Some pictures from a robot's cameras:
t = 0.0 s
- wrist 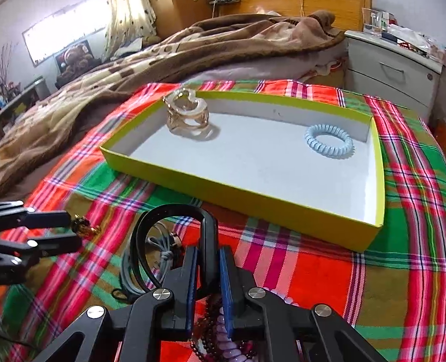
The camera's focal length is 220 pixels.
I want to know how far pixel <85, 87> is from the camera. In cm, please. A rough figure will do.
95 cm

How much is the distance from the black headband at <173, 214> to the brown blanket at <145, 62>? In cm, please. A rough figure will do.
91 cm

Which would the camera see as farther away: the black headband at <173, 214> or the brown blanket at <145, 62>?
The brown blanket

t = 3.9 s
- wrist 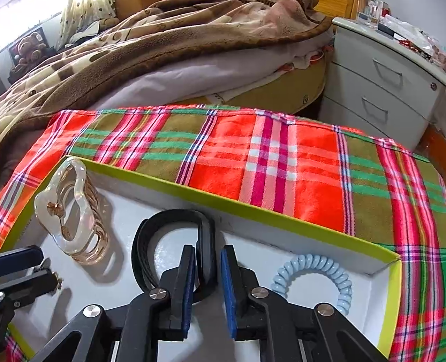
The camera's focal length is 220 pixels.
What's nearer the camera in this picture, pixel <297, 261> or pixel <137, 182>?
Pixel <297, 261>

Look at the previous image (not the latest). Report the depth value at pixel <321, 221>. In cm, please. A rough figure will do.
13 cm

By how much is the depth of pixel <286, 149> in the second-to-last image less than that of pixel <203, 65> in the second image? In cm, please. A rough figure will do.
20 cm

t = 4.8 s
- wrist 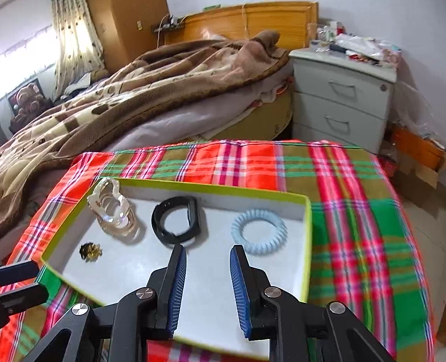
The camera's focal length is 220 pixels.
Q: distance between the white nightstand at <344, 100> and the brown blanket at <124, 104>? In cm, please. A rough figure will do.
72 cm

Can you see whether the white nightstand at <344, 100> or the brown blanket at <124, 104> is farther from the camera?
The white nightstand

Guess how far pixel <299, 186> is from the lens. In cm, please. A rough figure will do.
26 cm

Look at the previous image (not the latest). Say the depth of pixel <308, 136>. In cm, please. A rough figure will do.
19 cm

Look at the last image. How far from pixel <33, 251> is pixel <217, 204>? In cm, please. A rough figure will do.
29 cm

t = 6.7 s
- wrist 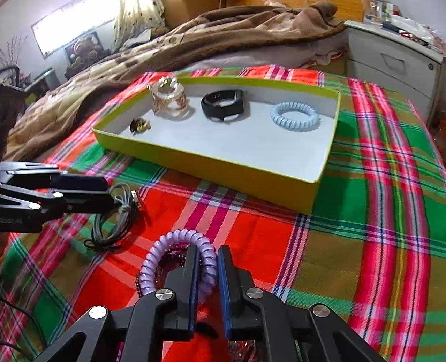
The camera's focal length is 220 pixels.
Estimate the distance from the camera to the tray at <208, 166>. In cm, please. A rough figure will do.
16 cm

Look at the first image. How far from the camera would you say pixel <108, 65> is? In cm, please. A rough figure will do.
121 cm

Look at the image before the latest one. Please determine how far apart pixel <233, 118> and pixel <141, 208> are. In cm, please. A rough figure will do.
51 cm

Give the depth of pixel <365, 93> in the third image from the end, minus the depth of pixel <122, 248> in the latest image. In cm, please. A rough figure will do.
39 cm

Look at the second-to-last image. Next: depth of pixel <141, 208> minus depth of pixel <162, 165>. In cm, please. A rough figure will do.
-6 cm

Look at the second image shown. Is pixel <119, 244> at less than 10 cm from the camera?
No

